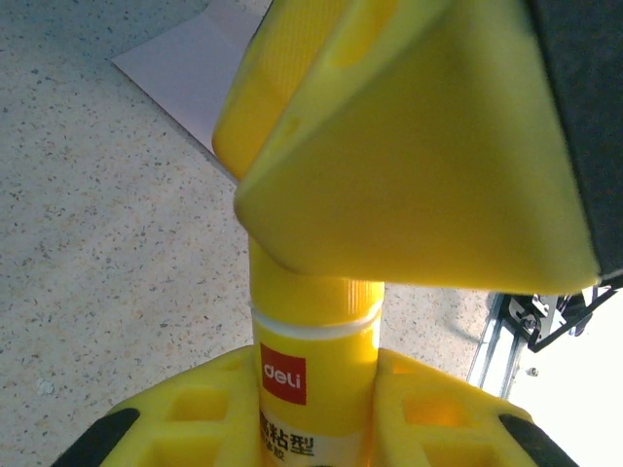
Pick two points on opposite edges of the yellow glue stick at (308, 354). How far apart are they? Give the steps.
Real size ≈ 2.3 cm
Edge pixels: (255, 354), (377, 354)
Apparent size = 377 - 255 = 122 px
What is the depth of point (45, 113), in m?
0.268
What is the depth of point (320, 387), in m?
0.067
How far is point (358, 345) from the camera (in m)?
0.068
